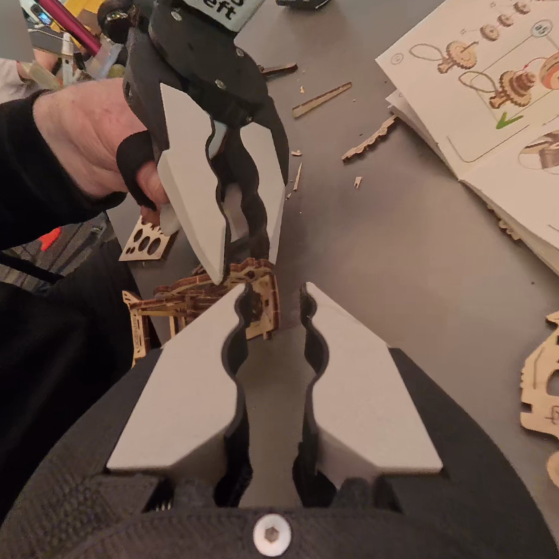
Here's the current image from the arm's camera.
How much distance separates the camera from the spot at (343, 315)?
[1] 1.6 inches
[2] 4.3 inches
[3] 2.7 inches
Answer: 2
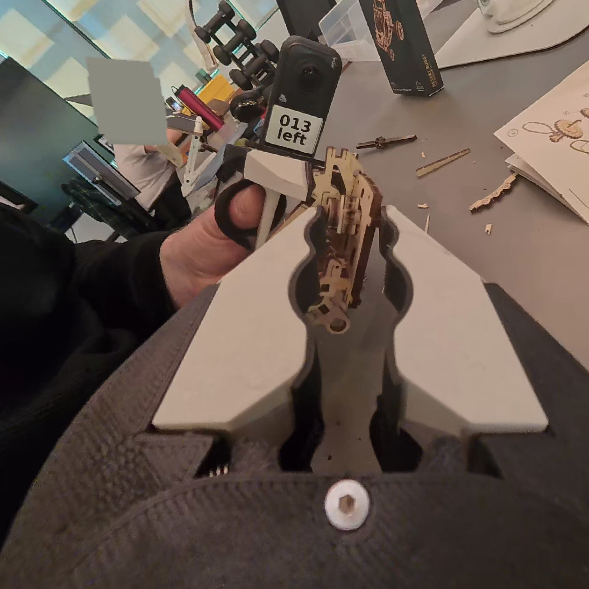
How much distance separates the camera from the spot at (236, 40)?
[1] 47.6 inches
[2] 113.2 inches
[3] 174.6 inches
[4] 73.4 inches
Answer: 1
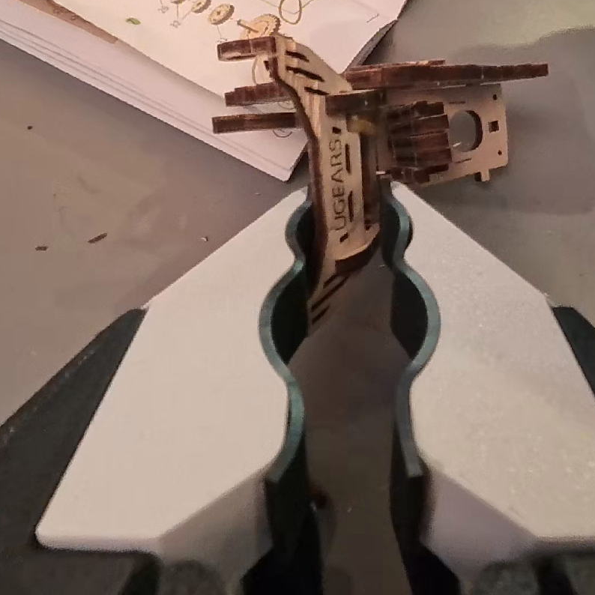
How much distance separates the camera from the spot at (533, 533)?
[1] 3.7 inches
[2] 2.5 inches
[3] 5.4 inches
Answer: 2
